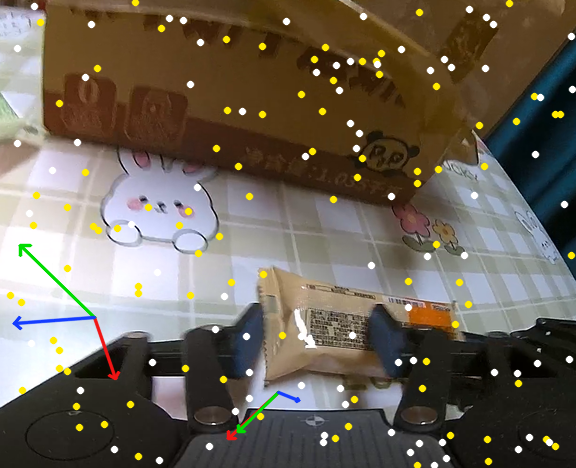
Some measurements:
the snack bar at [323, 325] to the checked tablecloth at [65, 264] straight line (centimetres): 12.8
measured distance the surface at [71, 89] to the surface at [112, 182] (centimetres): 6.4
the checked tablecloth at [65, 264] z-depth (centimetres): 14.7
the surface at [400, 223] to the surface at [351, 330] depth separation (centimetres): 11.8
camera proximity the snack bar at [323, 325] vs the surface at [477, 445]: surface at [477, 445]
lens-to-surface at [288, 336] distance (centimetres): 14.2
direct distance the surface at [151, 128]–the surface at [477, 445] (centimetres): 21.0
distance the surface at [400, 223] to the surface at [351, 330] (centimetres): 14.2
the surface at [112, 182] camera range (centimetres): 18.5
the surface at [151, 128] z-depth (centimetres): 19.1
